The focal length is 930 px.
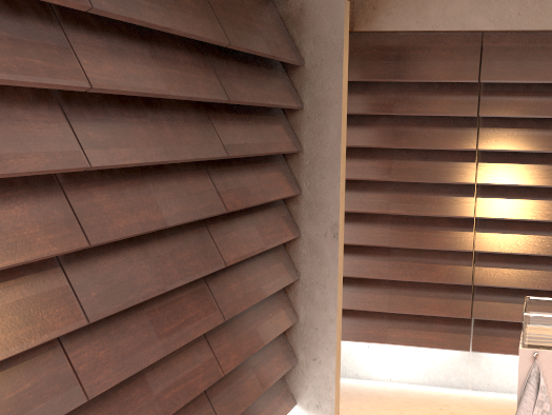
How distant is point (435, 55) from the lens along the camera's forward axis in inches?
207

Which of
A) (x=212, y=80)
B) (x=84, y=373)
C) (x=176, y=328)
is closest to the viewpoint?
(x=84, y=373)

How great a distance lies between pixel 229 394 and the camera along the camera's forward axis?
135 inches

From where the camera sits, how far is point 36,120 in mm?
2118

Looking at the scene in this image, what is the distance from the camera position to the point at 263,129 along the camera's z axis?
12.2 feet

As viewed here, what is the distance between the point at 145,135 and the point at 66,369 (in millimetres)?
704

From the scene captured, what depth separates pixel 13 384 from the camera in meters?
2.08

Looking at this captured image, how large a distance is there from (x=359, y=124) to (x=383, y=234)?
2.13ft

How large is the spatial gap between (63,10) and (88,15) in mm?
131

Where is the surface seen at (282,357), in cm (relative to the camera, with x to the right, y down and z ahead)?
(3, 65, 406)

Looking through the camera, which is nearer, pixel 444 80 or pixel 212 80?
pixel 212 80

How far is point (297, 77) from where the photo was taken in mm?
4111

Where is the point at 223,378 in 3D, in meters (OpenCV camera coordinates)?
(-0.19, 0.63, 3.46)

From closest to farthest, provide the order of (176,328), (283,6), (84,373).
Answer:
(84,373) < (176,328) < (283,6)

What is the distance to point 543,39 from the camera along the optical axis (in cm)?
514

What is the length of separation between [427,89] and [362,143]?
0.49 metres

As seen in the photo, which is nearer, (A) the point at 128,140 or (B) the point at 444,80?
(A) the point at 128,140

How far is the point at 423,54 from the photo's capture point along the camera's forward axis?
5.29m

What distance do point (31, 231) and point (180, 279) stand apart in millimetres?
836

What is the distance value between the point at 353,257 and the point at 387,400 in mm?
895

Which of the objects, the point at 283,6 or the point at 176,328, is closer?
the point at 176,328

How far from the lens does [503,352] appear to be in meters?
5.21

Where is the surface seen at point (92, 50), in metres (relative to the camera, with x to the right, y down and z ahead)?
(-0.46, -0.39, 2.34)
